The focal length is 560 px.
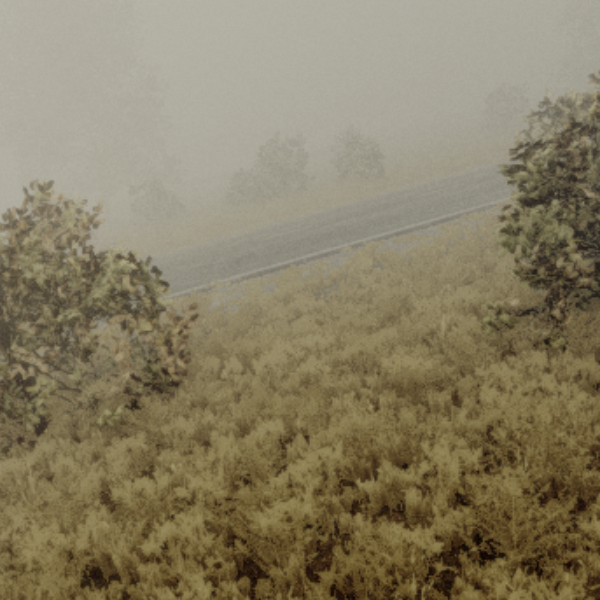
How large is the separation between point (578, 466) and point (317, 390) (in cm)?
305

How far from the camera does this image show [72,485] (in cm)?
624

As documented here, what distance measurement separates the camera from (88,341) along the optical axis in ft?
25.8

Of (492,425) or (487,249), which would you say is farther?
(487,249)

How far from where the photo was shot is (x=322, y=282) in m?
13.1

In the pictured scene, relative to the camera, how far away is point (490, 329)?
322 inches

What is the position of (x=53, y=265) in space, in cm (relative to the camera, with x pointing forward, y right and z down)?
(769, -362, -51)

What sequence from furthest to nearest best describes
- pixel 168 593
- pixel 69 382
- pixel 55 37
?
pixel 55 37, pixel 69 382, pixel 168 593

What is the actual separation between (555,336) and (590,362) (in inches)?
34.3

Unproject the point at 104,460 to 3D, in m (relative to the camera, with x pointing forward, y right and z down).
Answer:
(7.12, -2.62, 2.14)

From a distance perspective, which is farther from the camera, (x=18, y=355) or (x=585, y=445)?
(x=18, y=355)

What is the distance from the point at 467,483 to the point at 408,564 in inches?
46.0

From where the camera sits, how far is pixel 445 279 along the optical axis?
11649mm

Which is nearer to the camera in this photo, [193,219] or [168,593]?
[168,593]

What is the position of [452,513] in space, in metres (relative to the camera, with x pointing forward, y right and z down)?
(5.16, 1.27, 1.86)

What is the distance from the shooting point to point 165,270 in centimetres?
1751

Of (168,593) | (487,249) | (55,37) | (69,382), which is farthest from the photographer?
(55,37)

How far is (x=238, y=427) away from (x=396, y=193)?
1755 cm

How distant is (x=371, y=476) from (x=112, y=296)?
172 inches

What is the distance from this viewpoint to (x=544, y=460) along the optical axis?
570cm
